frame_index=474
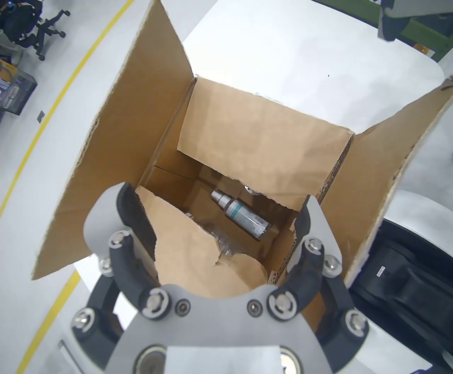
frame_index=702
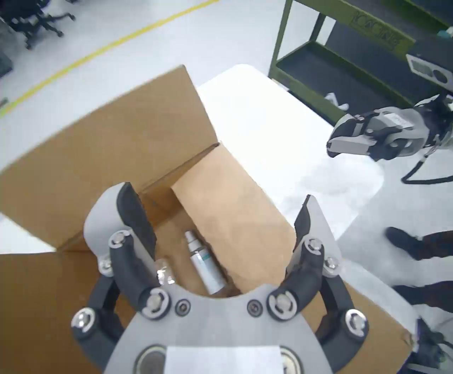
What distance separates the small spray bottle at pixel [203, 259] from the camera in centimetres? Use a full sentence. The range from the camera to the small spray bottle at pixel [203, 259] is 32.0 centimeters.
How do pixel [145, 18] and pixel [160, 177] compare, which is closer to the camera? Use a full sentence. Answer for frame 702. Between pixel [145, 18] and pixel [160, 177], the one that comes first in depth is pixel [160, 177].
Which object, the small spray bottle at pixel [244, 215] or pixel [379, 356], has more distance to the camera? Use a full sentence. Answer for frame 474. Comparing how far the small spray bottle at pixel [244, 215] and pixel [379, 356] are from the camera, the farther is pixel [379, 356].
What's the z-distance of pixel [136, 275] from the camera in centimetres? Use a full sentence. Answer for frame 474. The range from the camera to pixel [136, 275] is 6.5 centimeters.
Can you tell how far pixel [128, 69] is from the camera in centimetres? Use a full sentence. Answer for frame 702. The estimated depth of pixel [128, 69] from the camera is 143.9 centimeters.
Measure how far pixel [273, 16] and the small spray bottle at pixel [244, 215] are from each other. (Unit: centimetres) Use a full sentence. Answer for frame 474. Taking depth into account, pixel [273, 16] and the small spray bottle at pixel [244, 215] are 50.3 centimeters apart.
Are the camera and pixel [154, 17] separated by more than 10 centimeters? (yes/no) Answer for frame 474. Yes.
